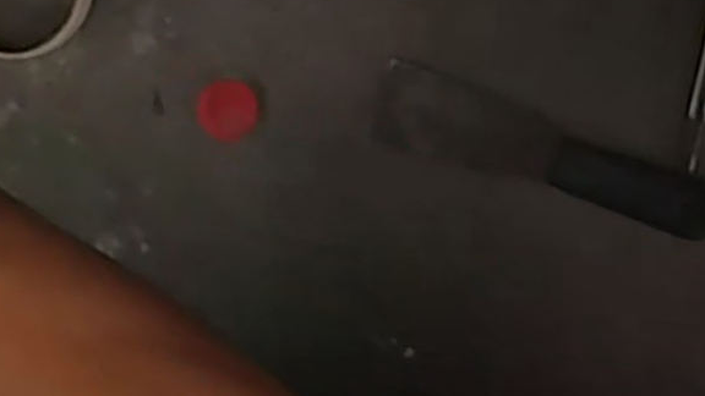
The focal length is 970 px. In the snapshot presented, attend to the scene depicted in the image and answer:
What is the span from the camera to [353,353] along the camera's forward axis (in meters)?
0.58

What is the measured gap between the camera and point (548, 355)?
0.59 meters

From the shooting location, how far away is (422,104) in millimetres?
549

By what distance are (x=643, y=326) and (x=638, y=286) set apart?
0.085 feet

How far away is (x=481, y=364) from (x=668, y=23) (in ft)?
0.74

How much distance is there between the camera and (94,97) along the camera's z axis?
1.847 feet

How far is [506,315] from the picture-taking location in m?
0.58

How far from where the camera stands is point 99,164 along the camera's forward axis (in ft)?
1.87

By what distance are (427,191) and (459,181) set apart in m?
0.02

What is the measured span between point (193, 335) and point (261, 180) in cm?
25.6

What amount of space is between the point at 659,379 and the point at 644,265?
7.1cm

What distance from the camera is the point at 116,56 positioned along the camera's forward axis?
0.56 metres

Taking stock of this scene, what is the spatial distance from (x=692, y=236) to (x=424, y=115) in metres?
0.16

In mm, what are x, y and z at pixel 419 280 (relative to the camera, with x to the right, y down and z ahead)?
(39, 48, 580)

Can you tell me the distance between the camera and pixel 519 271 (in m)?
0.58

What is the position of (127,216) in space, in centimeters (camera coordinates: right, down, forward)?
(-13.3, 1.1, 57.6)

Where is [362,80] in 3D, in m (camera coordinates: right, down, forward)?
(0.006, -0.067, 0.549)

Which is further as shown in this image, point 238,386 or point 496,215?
point 496,215

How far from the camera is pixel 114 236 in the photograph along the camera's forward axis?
579mm

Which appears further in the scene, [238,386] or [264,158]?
[264,158]
